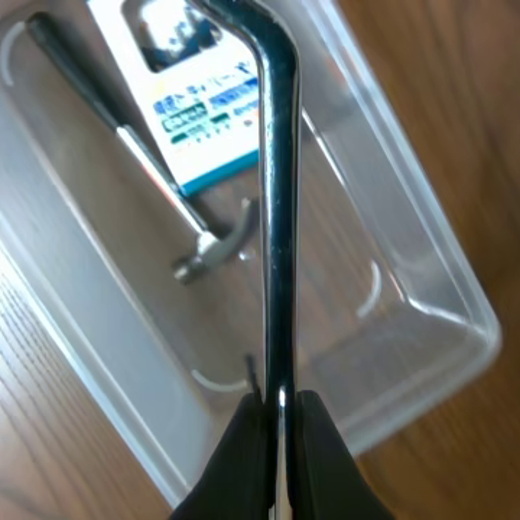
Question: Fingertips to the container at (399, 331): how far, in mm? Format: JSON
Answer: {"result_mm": 255}

